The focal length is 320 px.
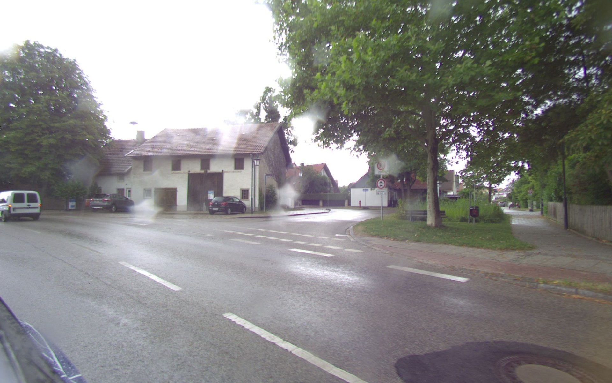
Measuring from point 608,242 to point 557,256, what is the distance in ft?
11.6

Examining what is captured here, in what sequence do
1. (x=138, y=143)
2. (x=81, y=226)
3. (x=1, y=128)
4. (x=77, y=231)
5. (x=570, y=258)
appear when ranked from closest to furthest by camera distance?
(x=570, y=258) → (x=77, y=231) → (x=81, y=226) → (x=1, y=128) → (x=138, y=143)

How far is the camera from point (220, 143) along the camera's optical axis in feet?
102

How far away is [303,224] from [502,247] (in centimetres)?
978

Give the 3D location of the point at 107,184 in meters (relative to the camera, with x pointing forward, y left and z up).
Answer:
(32.23, 19.66, 0.56)

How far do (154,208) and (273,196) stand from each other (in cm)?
1171

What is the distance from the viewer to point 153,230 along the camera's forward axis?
13595 mm

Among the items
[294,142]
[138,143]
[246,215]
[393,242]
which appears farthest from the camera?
[294,142]

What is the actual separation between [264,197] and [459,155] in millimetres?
18208

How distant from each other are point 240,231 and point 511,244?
9.35 meters

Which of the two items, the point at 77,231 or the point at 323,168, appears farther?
the point at 323,168

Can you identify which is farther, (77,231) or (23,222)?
(23,222)

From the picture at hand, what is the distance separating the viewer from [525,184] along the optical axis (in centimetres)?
5611

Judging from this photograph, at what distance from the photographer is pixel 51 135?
27793mm

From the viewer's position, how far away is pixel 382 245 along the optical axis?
29.7 ft

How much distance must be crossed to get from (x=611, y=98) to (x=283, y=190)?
3179 centimetres

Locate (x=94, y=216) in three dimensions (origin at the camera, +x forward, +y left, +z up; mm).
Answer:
(23638, 15386, -1878)

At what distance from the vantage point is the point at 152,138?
34.7 metres

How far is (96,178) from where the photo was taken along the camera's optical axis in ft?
107

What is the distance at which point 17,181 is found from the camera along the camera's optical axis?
1119 inches

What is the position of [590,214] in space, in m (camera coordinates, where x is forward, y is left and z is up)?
(10.18, -9.26, -0.73)

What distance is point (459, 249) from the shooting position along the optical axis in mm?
8108

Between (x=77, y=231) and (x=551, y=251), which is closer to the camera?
(x=551, y=251)
